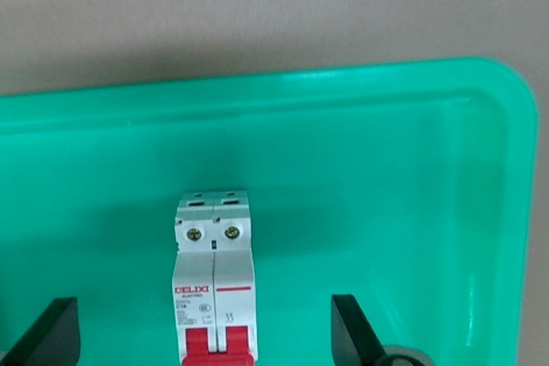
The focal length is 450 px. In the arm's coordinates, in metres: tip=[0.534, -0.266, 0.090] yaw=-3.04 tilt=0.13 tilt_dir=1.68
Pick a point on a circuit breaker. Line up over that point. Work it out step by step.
Circuit breaker: pixel (214, 281)
Going straight down, the gripper lands at: (208, 257)
Offset right in the image ≈ 0.002 m
Offset up in the image ≈ -0.005 m
Image right, in the arm's axes = (cos(yaw), sin(yaw)) = (cos(-3.04), sin(-3.04)) = (-0.995, -0.101)
Image up, in the arm's axes = (-sin(yaw), cos(yaw)) = (0.101, -0.995)
Move = offset right × image right + offset up × image up = 0.002 × (-0.995, -0.101) + (-0.005) × (0.101, -0.995) = (-0.002, 0.005) m
Target = tip + move = (0.534, -0.266) + (-0.002, 0.005) = (0.532, -0.261) m
Length of the move = √((-0.002)² + 0.005²) = 0.005 m
Lined up to begin with (within 0.02 m)? 0.005 < 0.02, so yes
